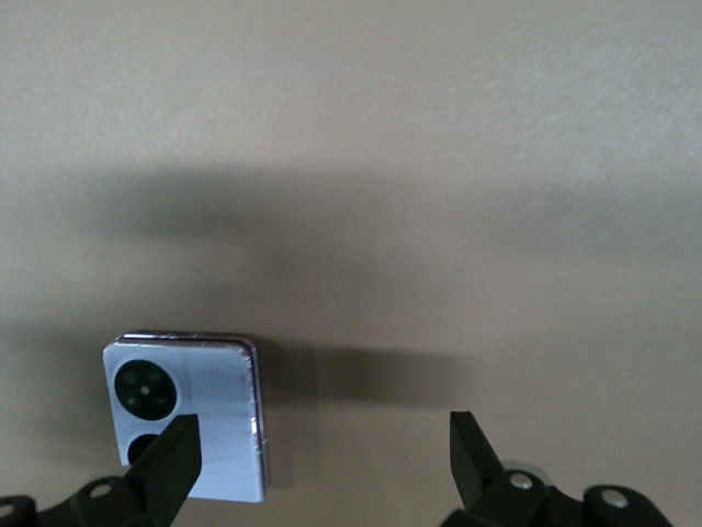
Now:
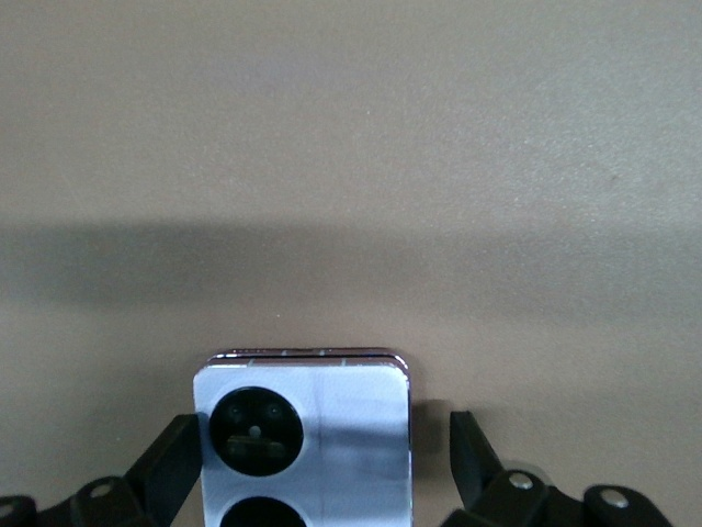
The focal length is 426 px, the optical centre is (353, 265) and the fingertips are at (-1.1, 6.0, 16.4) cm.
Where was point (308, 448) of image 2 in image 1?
[181, 404]
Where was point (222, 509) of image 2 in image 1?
[127, 442]
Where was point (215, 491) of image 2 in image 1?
[122, 430]
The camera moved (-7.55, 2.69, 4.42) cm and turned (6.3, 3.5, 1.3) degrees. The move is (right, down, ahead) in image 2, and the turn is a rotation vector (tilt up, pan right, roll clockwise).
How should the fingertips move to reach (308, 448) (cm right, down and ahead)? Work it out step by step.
In image 1: (181, 404)
Lens distortion: small
Without the rotation = (181, 404) rotated by (-6.3, -3.5, -1.3) degrees = (145, 467)
Disparity in x = 145 - 308 = -163 px
Pixels from centre = 145 - 353 = -208 px
Depth = (focal length · move right - pixels from centre · move ahead) / disparity = (426 · (-7.55) - (-208) · 4.42) / (-163) = (-3216.3 - (-919.36)) / (-163) = -2296.94 / (-163) = 14.1 cm
Right of the camera = (x - centre x) · depth / focal length = (308 - 353) · 14.1 / 426 = -1.5 cm
Down from the camera = (y - centre y) · depth / focal length = (448 - 265) · 14.1 / 426 = 6.1 cm
Offset = (right, down, depth) - fingertips = (-1.5, 6.1, 14.1) - (-1.1, 6.0, 16.4) = (-0.4, 0.1, -2.3) cm
Between the fingers? yes
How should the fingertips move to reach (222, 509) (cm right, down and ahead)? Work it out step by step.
In image 1: (127, 442)
Lens distortion: small
Without the rotation = (127, 442) rotated by (-6.3, -3.5, -1.3) degrees = (83, 514)
Disparity in x = 83 - 222 = -139 px
Pixels from centre = 83 - 353 = -270 px
Depth = (focal length · move right - pixels from centre · move ahead) / disparity = (426 · (-7.55) - (-270) · 4.42) / (-139) = (-3216.3 - (-1193.4)) / (-139) = -2022.9 / (-139) = 14.6 cm
Right of the camera ≈ -4.6 cm
Down from the camera ≈ 8.5 cm
Offset = (right, down, depth) - fingertips = (-4.6, 8.5, 14.6) - (-1.1, 6.0, 16.4) = (-3.5, 2.5, -1.8) cm
Between the fingers? no
